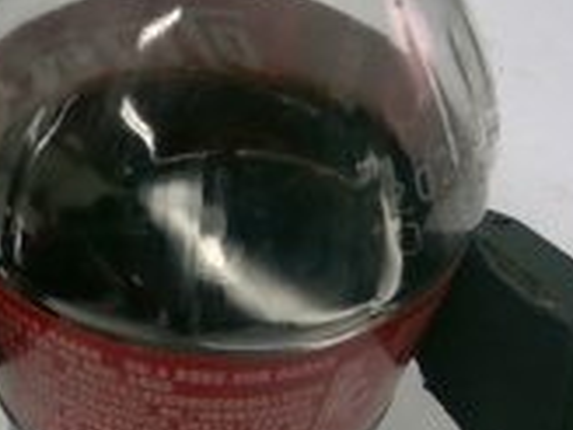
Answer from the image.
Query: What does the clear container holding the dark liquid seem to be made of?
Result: It seems to be made of clear plastic or glass.
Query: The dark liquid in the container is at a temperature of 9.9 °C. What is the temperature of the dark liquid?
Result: 9.9 °C
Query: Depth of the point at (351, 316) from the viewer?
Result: 74 millimetres
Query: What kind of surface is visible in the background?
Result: A plain, pale surface
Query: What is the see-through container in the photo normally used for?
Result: Holding a drink
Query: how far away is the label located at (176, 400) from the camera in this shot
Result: 73 millimetres
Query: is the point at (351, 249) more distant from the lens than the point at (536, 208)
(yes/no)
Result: no
